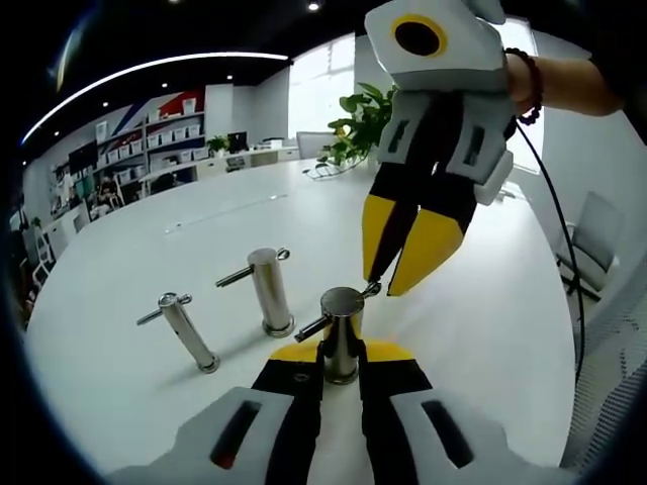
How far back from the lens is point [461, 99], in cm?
I'd estimate 8.7 cm.
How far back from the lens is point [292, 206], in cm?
I'd estimate 41.4 cm.
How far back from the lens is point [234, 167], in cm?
I'd estimate 369.8 cm.
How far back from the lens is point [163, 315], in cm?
I'd estimate 14.8 cm.
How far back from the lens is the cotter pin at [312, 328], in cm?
I'd estimate 9.1 cm.
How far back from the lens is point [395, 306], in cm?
I'd estimate 17.9 cm.
